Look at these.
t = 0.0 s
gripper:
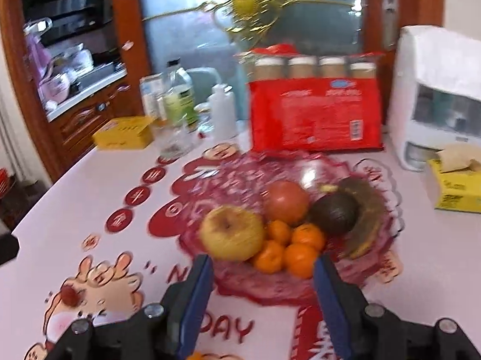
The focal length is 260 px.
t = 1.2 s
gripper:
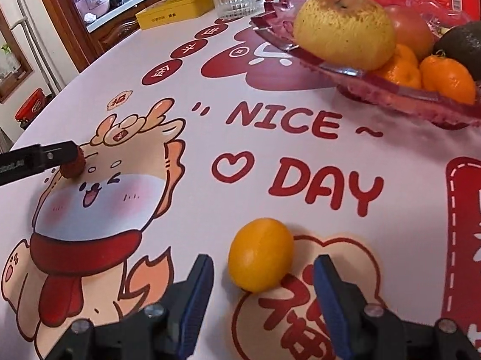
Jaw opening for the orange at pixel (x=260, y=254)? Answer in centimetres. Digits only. 3.0
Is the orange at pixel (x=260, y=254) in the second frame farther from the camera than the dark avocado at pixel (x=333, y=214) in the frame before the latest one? No.
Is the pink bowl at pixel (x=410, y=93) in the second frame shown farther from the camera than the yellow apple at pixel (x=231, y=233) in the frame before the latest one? No.
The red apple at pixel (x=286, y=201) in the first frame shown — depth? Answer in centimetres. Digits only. 35.3
